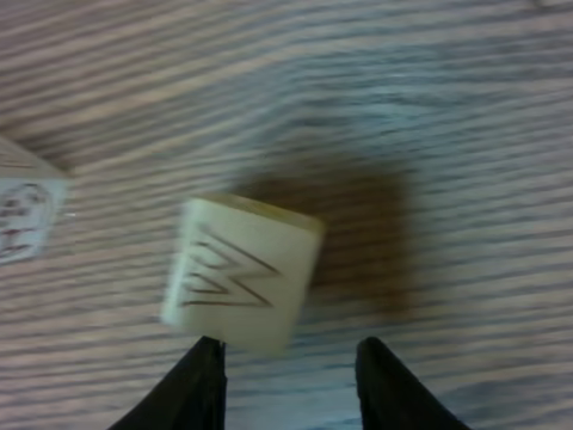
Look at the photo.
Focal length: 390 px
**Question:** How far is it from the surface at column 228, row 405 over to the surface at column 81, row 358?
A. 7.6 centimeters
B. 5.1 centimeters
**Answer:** B

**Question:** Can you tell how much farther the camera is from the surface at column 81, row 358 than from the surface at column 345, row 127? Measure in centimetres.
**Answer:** 2.0 centimeters

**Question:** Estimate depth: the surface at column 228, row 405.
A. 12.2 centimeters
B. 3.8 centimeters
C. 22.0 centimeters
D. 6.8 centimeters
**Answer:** A

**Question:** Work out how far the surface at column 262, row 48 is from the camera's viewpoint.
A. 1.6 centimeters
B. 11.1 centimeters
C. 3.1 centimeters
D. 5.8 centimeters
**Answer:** B

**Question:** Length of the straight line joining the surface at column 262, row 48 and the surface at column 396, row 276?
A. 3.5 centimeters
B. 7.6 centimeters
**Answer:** B

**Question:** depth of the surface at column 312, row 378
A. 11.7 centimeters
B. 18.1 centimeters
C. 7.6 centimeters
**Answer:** A

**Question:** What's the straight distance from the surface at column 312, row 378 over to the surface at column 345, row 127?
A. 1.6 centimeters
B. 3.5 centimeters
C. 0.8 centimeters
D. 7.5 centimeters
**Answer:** D

